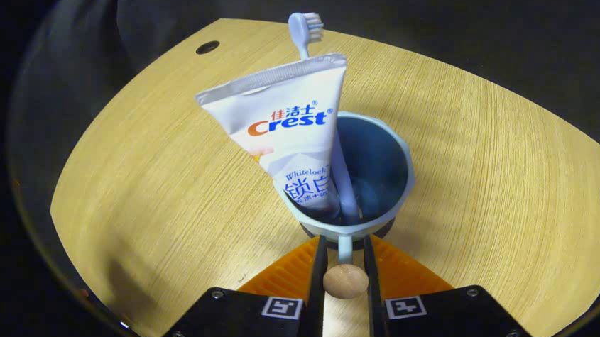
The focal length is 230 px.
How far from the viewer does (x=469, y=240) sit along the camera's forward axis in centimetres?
19.8

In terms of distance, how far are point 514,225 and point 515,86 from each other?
295mm

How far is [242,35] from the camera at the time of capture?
1.525ft

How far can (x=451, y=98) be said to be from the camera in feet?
0.934

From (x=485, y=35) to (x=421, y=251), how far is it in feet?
1.238

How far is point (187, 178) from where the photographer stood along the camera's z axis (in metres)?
0.299

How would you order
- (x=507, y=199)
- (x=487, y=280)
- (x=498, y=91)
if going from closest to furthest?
(x=487, y=280), (x=507, y=199), (x=498, y=91)

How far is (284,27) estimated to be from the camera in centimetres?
45.5

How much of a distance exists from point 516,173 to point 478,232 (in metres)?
0.123

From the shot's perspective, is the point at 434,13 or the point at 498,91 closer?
the point at 434,13

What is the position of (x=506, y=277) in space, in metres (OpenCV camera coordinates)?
(0.236, 0.168, 0.159)

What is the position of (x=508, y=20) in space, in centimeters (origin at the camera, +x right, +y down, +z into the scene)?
(29.4, -24.1, 15.2)

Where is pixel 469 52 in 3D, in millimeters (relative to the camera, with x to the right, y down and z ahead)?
(284, -223, 260)

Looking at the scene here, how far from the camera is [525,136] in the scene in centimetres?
22.9

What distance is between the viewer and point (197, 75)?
414mm

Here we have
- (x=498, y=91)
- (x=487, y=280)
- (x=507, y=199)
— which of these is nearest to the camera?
(x=487, y=280)

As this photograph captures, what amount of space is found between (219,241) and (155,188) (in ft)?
0.482

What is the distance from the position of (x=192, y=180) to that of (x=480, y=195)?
1.249ft

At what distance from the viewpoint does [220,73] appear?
15.80 inches

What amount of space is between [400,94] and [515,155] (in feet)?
0.703

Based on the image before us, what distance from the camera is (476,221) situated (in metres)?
0.204

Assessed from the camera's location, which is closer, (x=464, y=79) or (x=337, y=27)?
(x=464, y=79)

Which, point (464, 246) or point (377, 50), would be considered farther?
point (377, 50)
